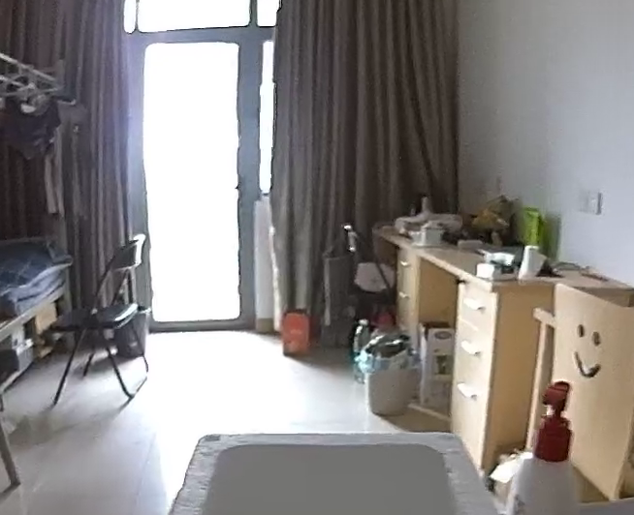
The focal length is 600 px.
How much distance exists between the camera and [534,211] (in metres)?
2.604

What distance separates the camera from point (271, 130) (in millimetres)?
3703

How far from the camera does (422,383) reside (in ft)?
8.484

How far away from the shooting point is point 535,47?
8.592 feet

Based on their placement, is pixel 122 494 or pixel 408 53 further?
pixel 408 53

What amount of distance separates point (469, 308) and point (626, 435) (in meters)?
1.012

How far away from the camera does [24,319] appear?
8.963ft

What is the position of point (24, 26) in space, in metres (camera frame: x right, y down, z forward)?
(-1.865, -1.581, 3.349)

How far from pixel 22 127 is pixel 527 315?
7.687 ft

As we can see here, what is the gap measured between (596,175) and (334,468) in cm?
215.0

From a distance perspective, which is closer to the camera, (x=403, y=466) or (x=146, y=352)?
(x=403, y=466)

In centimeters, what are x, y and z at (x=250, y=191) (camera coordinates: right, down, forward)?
(-42.6, -43.5, 384.4)

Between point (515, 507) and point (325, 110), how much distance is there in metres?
3.466

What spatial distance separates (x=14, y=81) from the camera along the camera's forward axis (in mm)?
2501

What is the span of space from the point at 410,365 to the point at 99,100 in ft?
8.070

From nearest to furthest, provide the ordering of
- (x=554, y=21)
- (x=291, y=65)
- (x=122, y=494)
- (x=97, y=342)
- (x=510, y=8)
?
(x=122, y=494) → (x=554, y=21) → (x=510, y=8) → (x=97, y=342) → (x=291, y=65)

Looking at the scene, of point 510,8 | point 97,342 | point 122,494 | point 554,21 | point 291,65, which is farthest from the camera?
point 291,65

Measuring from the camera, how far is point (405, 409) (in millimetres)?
2605

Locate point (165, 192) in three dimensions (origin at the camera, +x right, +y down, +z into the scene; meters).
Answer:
(-0.972, -0.443, 3.772)

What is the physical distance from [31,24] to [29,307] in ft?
6.196

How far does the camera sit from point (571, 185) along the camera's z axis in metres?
2.359

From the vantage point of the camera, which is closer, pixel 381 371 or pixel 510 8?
pixel 381 371

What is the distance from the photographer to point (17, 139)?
8.429 feet
